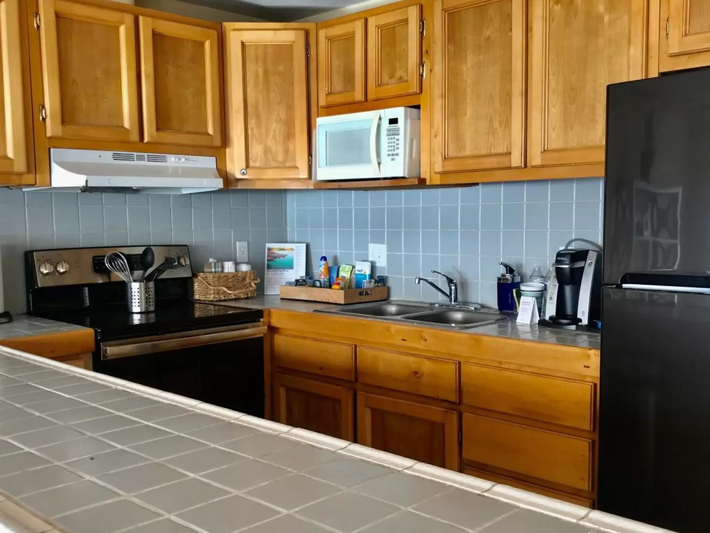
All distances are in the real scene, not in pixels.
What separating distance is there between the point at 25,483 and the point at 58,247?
2448 millimetres

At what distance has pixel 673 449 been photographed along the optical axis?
6.21ft

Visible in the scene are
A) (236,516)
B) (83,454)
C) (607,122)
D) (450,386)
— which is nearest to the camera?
(236,516)

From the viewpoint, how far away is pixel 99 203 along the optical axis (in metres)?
3.34

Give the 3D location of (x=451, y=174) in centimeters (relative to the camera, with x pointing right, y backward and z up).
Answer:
(39, -289, 37)

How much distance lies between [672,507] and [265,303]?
6.63 ft

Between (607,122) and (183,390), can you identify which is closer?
(607,122)

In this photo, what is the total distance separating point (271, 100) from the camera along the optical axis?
3.35m

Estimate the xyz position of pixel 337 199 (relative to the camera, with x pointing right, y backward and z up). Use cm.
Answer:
(-9, -381, 35)

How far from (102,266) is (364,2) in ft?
5.71

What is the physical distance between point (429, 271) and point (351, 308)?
1.44 ft

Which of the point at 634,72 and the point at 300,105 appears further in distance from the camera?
the point at 300,105

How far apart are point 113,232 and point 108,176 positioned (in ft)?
1.73

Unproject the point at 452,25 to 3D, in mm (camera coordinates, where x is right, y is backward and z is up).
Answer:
(386, -2842, 948)

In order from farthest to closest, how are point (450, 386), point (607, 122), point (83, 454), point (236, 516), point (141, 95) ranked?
point (141, 95)
point (450, 386)
point (607, 122)
point (83, 454)
point (236, 516)

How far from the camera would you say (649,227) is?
1.92 meters

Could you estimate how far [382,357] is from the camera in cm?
279

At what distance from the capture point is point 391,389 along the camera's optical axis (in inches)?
110

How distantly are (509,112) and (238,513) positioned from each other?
2.15 meters

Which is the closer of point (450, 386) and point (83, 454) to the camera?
point (83, 454)

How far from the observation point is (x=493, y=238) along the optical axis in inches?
123

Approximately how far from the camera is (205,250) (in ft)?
12.2

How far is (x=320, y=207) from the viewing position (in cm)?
390
